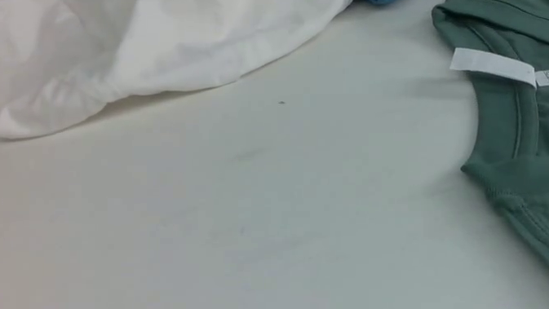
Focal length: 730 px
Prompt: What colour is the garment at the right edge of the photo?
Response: The garment is dark green.

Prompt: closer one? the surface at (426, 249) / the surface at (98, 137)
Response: the surface at (426, 249)

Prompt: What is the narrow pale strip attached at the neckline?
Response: A clothing tag

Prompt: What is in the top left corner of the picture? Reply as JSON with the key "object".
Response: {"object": "crumpled white fabric"}

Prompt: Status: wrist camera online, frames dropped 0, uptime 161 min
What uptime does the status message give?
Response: 161 min

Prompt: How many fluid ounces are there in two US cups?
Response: There are 16 US fluid ounces in two US cups.

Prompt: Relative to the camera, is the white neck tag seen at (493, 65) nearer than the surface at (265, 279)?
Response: no

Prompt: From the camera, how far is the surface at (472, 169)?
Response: 13.0 in

